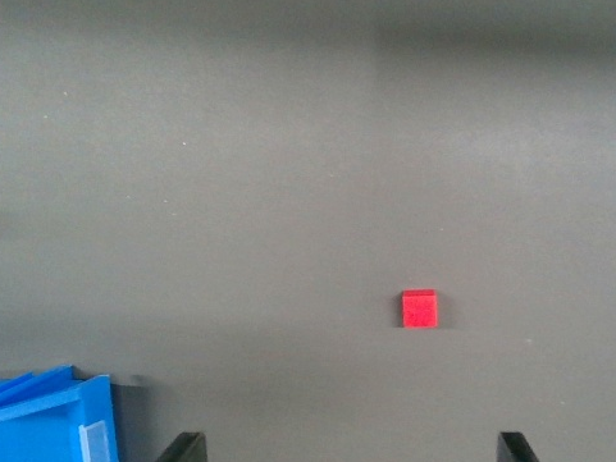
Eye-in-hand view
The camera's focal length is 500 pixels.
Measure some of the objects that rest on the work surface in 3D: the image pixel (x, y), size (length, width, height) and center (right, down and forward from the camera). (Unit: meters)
- red cube: [419, 306], [0.039, 0.036, 0.024], [0.127, 0.087, 0.549] m

